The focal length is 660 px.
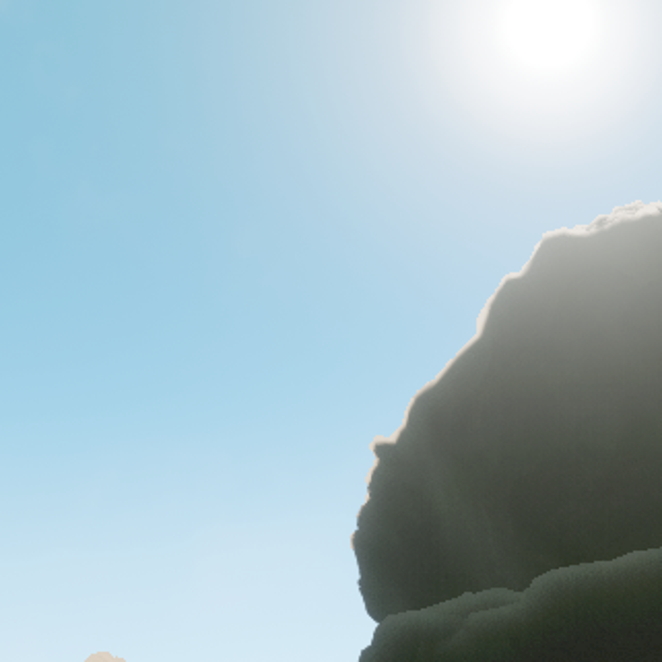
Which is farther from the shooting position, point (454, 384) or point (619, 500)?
point (454, 384)

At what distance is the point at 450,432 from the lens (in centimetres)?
4499

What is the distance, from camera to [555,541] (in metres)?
38.3

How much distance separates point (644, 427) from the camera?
39.0m

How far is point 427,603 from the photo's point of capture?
4989 cm

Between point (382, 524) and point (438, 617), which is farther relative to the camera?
point (382, 524)

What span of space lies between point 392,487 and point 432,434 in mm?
9305

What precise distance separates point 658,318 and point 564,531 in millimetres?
13060

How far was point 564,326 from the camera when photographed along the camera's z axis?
4181 centimetres

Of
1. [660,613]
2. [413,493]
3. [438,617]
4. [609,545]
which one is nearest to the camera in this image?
[660,613]

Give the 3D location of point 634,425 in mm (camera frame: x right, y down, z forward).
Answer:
(15946, 4870, 38875)

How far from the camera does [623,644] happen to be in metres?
24.0

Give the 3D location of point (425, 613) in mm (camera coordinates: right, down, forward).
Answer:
(3346, 10653, 27078)

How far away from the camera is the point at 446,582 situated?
48330mm

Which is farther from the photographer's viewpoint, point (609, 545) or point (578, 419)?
point (578, 419)

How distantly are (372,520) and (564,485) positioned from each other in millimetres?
21073

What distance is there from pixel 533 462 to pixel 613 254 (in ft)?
47.4

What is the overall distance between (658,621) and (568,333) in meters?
19.6

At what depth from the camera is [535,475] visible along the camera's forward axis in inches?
1559

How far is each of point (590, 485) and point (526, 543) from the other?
4.71 metres

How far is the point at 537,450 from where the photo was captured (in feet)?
133

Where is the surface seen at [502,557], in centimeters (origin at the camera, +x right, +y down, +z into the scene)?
(967, 1316, 4219)

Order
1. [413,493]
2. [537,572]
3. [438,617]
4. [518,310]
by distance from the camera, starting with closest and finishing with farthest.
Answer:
[438,617] → [537,572] → [518,310] → [413,493]
